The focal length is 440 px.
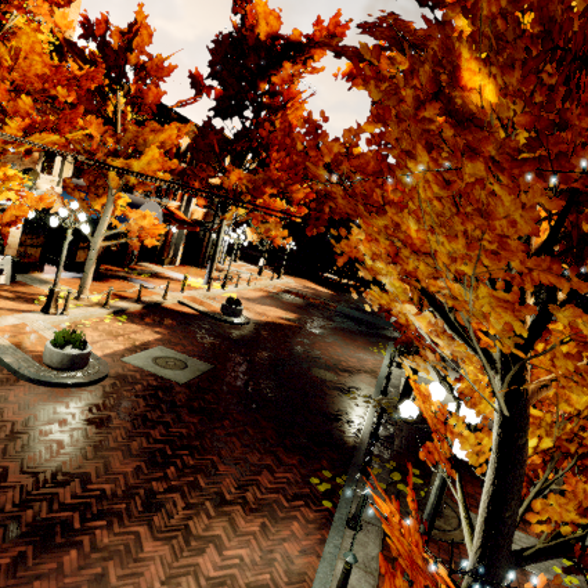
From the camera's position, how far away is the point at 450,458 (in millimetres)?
5600

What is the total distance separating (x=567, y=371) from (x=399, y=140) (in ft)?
5.66

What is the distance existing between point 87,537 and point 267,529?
2772 millimetres

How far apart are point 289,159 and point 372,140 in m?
0.88

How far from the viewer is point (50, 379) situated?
10284 mm

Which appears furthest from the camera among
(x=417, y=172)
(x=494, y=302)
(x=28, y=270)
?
(x=28, y=270)

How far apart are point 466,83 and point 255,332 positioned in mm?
17507

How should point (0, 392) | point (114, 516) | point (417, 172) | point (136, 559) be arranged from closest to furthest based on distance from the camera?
1. point (417, 172)
2. point (136, 559)
3. point (114, 516)
4. point (0, 392)

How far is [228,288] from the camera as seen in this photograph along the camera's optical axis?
1085 inches

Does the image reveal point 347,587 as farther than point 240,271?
No

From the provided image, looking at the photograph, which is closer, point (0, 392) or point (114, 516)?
point (114, 516)

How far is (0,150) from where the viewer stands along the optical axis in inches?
430

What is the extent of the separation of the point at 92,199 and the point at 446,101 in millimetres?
16346

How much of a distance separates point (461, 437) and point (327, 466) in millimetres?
6042

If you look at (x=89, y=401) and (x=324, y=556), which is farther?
(x=89, y=401)

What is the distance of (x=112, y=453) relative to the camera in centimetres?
857

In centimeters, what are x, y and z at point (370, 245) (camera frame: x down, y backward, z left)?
(-39, -341, -59)

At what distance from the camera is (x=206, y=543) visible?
7048mm

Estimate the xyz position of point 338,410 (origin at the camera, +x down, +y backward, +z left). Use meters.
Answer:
(3.44, -13.62, -1.35)

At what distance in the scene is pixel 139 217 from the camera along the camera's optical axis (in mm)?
15833

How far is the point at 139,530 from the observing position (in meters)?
6.92

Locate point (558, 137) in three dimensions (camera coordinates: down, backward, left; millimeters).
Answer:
(-847, -2299, -1421)

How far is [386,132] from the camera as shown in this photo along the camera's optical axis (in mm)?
2517
